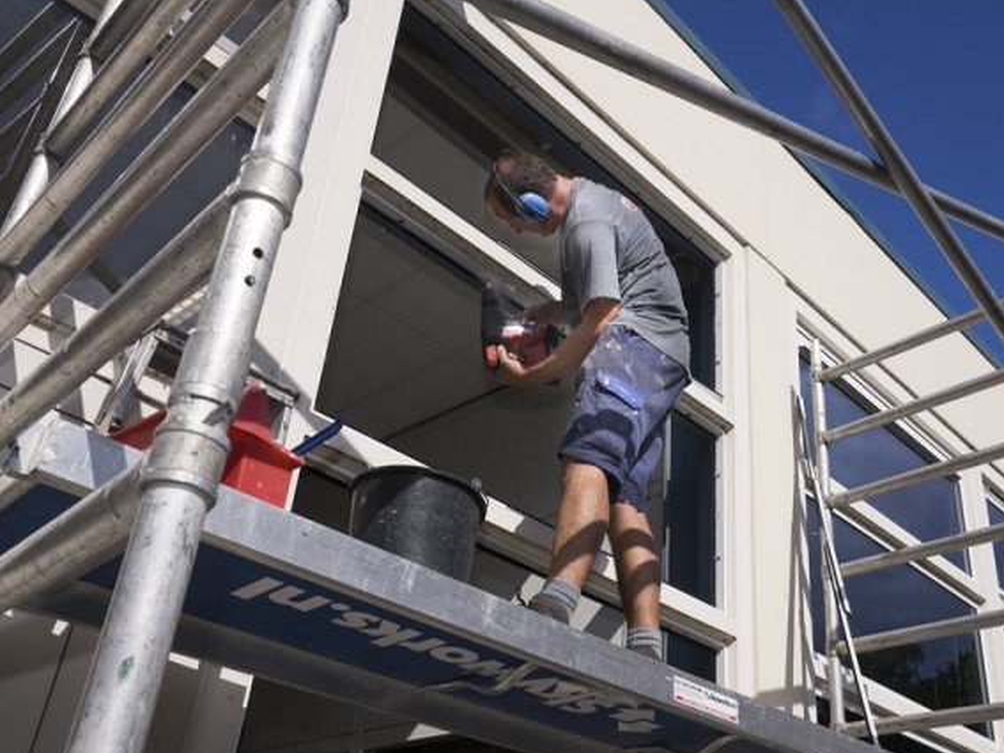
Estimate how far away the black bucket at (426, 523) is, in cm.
229.3
